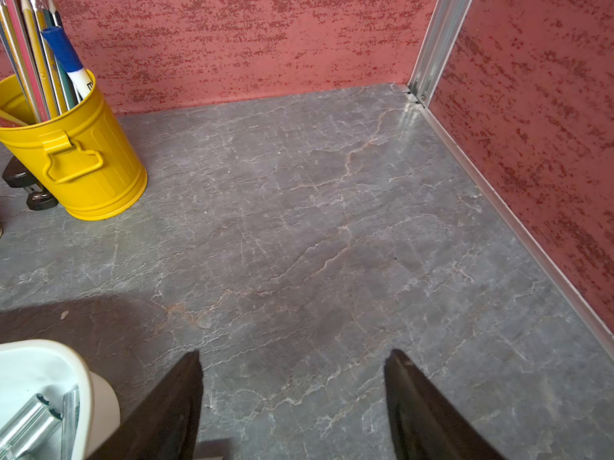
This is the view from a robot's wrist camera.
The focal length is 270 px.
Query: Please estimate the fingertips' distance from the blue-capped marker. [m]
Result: 0.303
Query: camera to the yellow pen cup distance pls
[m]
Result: 0.238
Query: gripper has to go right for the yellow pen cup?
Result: No.
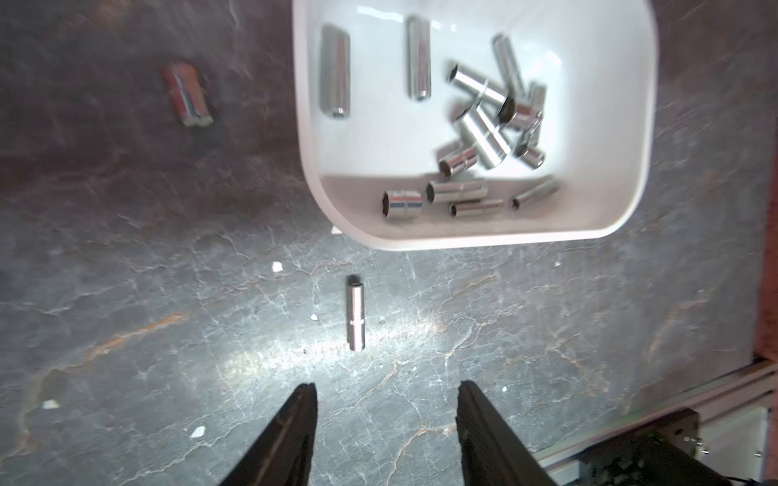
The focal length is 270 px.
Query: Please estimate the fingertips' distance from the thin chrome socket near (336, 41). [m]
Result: 0.195
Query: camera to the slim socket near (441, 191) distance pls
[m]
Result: 0.204
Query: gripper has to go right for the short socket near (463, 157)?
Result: Yes.
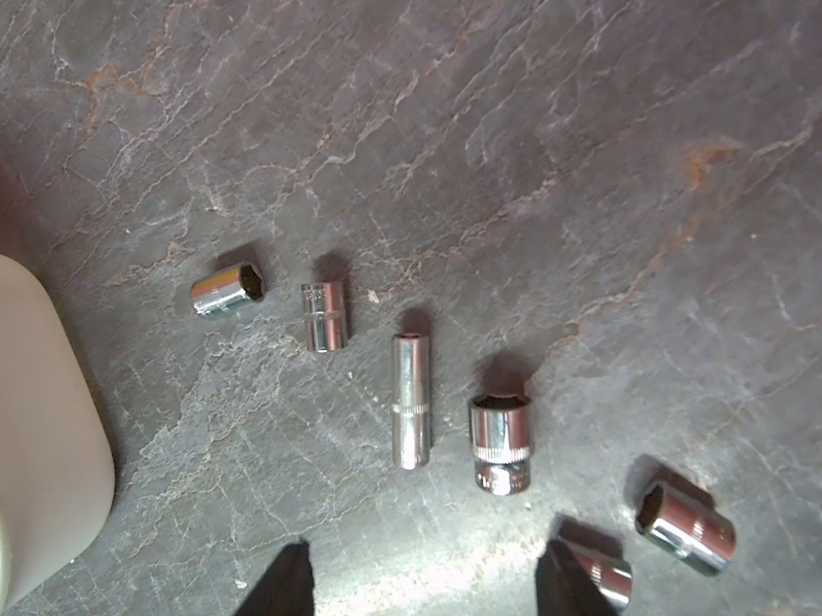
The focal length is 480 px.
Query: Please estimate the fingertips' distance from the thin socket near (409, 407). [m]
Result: 0.091
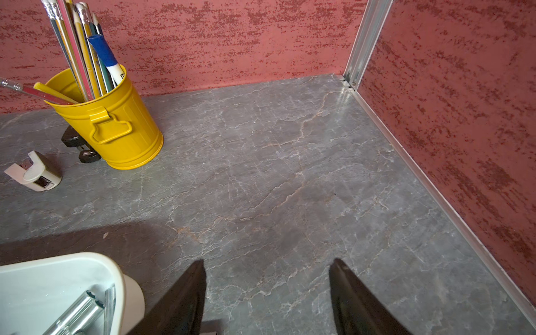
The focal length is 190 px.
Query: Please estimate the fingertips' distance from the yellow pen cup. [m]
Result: 0.257
